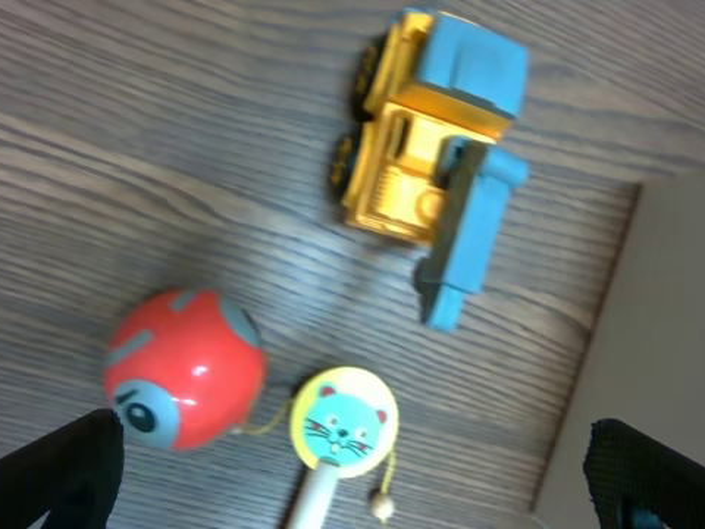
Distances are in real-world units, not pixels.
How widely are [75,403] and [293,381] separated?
9.2cm

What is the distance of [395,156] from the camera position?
6.74 inches

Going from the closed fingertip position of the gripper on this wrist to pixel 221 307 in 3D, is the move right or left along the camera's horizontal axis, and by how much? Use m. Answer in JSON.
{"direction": "left", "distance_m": 0.048}

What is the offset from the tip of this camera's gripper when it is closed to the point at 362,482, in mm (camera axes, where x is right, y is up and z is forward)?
(4, -71, 134)

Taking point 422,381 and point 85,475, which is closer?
point 85,475

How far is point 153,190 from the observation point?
0.208 meters

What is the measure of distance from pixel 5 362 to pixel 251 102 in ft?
0.496

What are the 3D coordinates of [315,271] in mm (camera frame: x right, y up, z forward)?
(-17, -3, 223)

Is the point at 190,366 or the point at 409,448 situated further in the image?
the point at 409,448

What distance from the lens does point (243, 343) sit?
0.556 feet

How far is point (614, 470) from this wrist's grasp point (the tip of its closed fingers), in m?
0.048

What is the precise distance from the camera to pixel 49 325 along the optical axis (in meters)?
0.200

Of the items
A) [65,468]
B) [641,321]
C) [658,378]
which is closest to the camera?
[65,468]

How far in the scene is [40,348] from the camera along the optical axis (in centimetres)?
19.9

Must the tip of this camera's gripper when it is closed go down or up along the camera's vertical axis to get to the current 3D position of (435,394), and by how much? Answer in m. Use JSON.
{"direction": "down", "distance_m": 0.031}

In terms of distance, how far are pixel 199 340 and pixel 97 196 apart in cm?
8.9

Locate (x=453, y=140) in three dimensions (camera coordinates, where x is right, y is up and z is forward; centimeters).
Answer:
(3.6, 4.5, 17.2)

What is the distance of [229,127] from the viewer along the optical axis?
0.214 m

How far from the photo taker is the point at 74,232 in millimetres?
201

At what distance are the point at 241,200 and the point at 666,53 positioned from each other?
0.247m

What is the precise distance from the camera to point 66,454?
0.255 ft

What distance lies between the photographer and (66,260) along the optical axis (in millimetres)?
201

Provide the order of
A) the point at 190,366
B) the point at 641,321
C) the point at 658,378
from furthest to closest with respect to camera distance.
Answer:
the point at 641,321 → the point at 658,378 → the point at 190,366

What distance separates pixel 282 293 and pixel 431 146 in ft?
0.318

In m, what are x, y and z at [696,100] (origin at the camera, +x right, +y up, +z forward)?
(0.197, 0.094, 0.267)

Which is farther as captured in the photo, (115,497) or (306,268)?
(306,268)

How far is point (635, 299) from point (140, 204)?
9.40 inches
